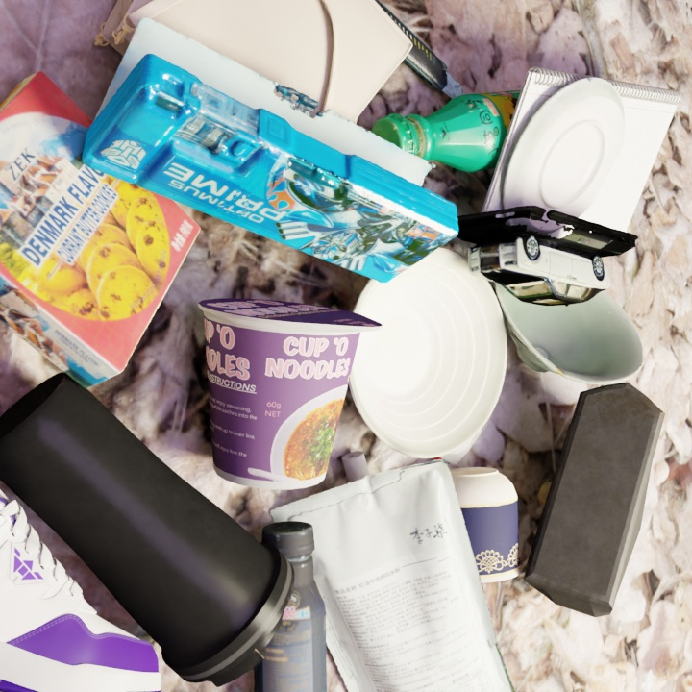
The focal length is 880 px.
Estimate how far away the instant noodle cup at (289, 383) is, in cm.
64.1
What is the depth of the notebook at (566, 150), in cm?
85.4
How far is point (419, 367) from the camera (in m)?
0.725
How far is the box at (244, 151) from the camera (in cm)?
60.5
